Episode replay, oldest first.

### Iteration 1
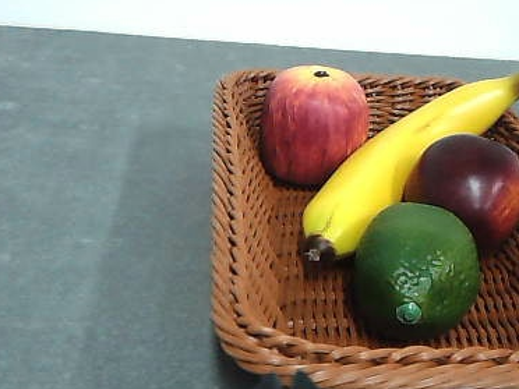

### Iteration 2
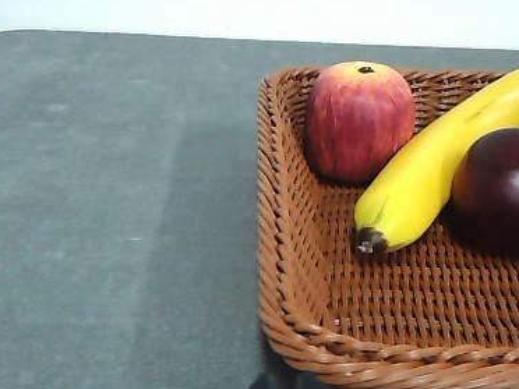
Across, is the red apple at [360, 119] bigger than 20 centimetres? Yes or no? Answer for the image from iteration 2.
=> No.
